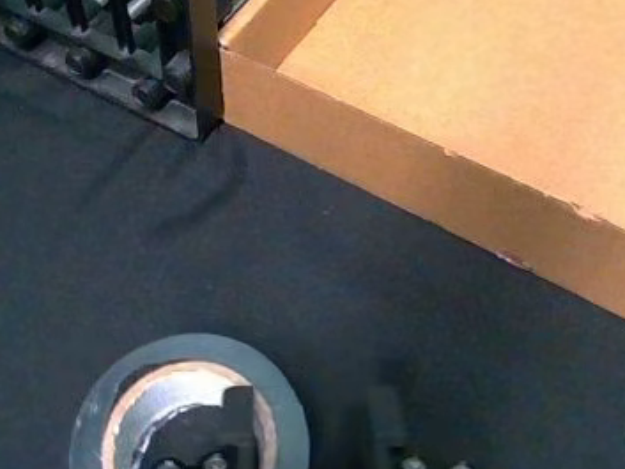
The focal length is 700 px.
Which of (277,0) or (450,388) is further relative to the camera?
(277,0)

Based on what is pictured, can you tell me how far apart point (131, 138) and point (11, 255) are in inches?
2.39

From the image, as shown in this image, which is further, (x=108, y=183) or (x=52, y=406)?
(x=108, y=183)

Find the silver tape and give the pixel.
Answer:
(181, 448)

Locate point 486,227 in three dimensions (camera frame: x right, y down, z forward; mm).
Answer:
(56, -2, 227)

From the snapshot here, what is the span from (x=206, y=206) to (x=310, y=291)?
0.048m

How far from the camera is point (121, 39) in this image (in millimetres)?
245

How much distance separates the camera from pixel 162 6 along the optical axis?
206mm

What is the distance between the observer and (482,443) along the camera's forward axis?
201 millimetres

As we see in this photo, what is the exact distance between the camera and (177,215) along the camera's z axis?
238mm

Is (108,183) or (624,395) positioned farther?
(108,183)

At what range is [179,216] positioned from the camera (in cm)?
23.7

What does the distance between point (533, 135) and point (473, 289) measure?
0.240 ft

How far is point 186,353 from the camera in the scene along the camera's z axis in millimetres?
197

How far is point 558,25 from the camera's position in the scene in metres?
0.298

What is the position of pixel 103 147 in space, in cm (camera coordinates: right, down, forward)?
(-7.7, -3.2, 25.3)

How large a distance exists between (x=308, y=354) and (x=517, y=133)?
12.0 centimetres

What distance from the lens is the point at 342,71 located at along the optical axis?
278 mm
